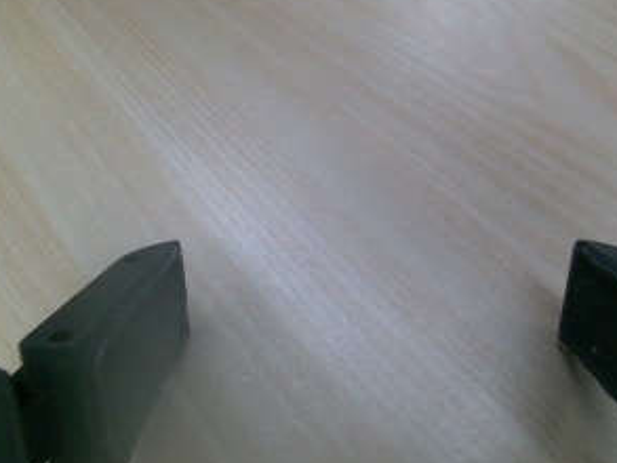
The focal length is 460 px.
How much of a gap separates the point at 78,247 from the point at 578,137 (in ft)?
0.44

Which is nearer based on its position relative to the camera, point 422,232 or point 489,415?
point 489,415

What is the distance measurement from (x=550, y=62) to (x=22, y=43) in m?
0.17

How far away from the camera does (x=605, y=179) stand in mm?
115

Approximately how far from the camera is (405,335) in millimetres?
99

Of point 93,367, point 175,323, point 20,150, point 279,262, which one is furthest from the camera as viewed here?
point 20,150

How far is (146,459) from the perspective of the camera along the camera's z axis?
0.298ft

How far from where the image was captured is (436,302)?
102 mm

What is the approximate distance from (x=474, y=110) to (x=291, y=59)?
58 millimetres

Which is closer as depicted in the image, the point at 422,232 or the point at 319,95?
the point at 422,232

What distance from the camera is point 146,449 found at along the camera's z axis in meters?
0.09

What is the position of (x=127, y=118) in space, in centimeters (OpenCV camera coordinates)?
(-5.2, -3.3, 13.5)

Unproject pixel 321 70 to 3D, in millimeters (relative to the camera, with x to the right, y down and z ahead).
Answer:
(4, -49, 140)

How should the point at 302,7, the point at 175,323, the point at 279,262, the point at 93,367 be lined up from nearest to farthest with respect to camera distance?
the point at 93,367 < the point at 175,323 < the point at 279,262 < the point at 302,7

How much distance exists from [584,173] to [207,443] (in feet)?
0.37

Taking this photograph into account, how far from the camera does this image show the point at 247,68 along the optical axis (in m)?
0.14

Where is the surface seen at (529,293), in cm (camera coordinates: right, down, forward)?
(5.0, 1.4, 10.1)

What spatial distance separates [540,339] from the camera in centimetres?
9.6

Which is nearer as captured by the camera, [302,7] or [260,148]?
[260,148]

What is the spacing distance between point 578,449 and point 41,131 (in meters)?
0.15

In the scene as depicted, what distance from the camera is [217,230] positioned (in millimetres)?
115

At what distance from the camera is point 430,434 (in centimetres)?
8.9
